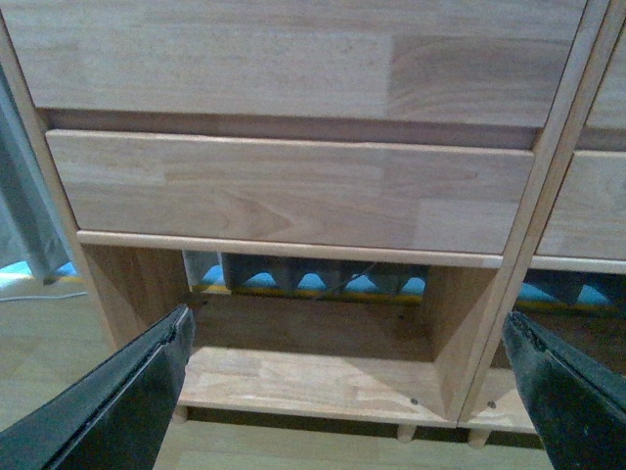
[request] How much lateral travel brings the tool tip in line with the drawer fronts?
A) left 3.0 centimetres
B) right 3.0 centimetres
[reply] A
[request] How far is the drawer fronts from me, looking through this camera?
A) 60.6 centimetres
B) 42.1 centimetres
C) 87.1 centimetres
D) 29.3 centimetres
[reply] B
